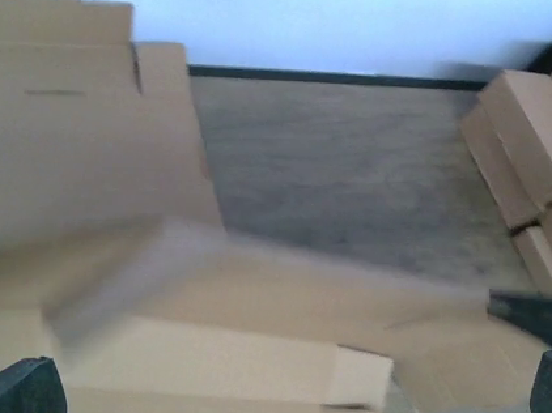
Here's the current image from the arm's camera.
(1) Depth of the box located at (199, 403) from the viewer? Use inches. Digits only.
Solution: 17.2
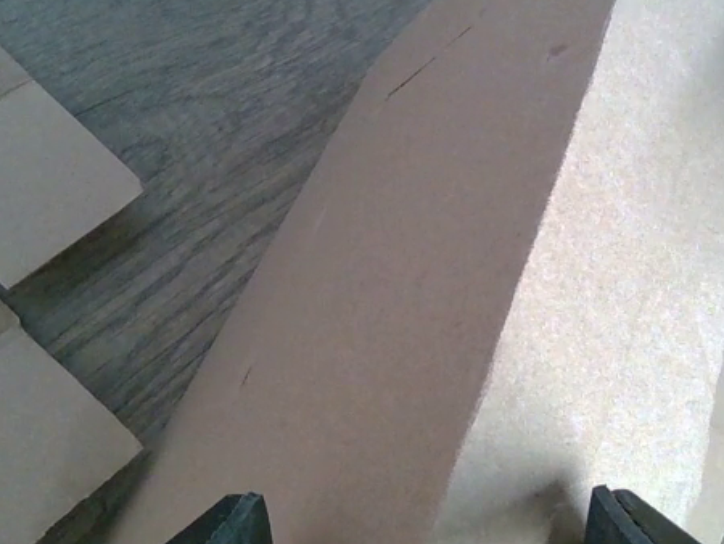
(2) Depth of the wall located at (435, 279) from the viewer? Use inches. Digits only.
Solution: 4.3
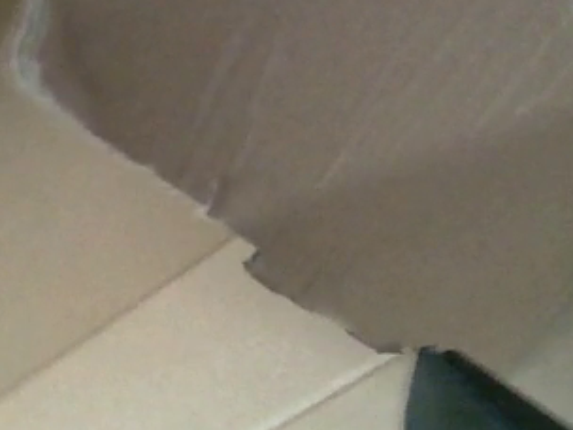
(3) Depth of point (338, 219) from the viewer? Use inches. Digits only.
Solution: 4.1
